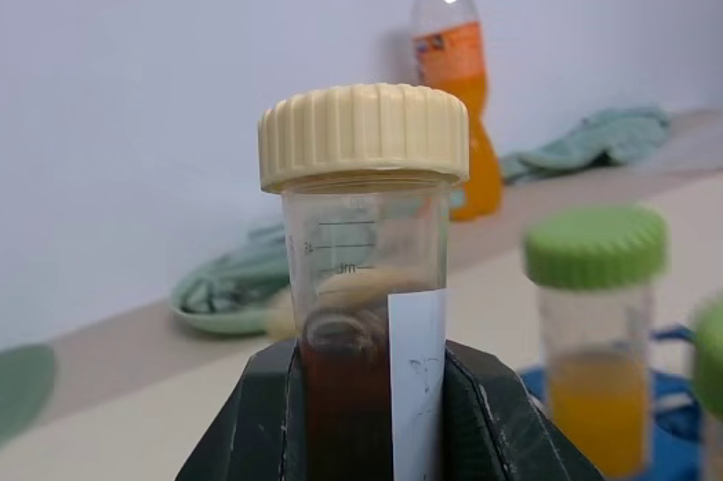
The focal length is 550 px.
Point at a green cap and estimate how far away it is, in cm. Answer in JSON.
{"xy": [587, 248], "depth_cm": 13.4}
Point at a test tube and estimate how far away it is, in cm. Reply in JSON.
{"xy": [366, 161], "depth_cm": 7.3}
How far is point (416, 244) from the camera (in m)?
0.08
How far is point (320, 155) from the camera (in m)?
0.07
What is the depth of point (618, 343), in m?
0.15
